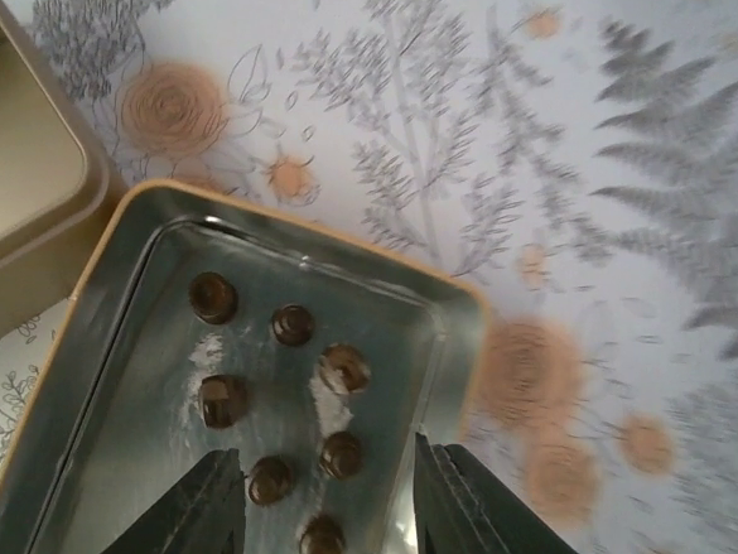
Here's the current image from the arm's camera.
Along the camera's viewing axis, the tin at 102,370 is 18 centimetres out.
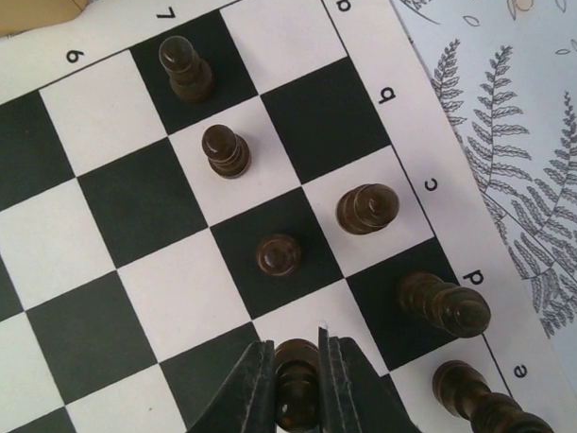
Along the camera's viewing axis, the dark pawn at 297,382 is 7 centimetres out.
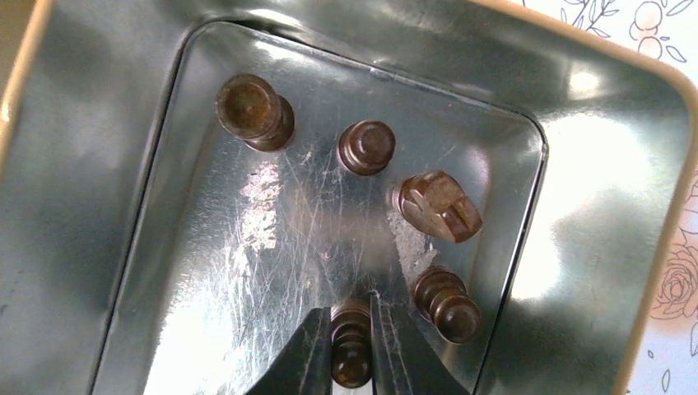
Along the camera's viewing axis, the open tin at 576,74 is 7 centimetres out.
